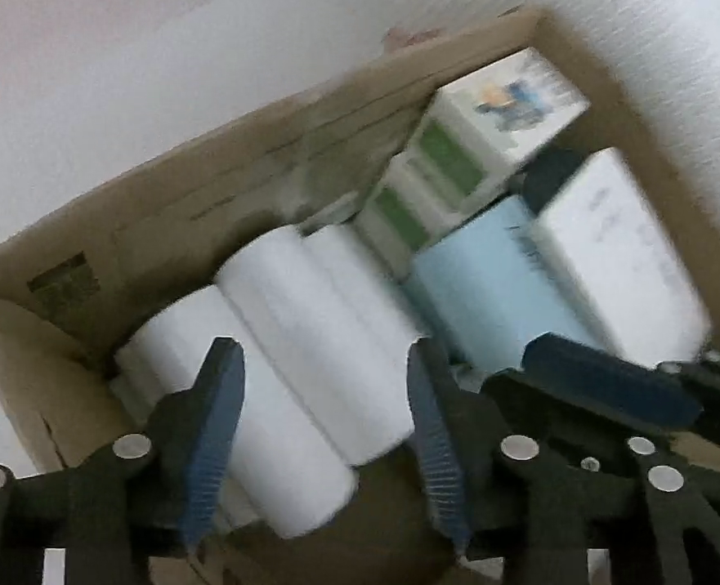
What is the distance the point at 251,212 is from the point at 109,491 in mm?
139

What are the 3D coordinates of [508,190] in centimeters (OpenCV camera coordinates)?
(7.0, -4.6, 22.5)

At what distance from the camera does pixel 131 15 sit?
29.4cm

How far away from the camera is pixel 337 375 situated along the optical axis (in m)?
0.205

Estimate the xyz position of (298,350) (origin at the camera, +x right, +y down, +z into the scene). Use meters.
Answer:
(-0.025, 0.024, 0.204)

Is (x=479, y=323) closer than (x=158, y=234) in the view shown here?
No

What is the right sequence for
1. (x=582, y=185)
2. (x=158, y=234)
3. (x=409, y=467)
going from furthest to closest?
(x=409, y=467) > (x=582, y=185) > (x=158, y=234)

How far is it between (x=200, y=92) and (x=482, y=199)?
0.718 feet

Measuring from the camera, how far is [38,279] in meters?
0.137

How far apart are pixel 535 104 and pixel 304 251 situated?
0.126 m

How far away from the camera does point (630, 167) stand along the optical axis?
8.99 inches

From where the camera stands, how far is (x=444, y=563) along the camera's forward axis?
261 millimetres

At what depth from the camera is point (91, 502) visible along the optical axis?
66 mm

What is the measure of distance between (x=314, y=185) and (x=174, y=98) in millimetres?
175

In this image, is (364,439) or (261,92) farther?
(261,92)

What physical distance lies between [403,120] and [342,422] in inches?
5.22

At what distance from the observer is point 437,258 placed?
0.220 meters

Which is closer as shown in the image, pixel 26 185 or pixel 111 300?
pixel 111 300

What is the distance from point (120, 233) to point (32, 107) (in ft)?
0.701

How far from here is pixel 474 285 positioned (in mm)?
214

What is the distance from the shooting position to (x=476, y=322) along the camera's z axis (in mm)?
218

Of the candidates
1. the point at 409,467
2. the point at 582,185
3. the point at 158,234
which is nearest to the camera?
the point at 158,234

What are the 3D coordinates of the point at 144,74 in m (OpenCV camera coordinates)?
(-0.152, -0.150, 0.306)
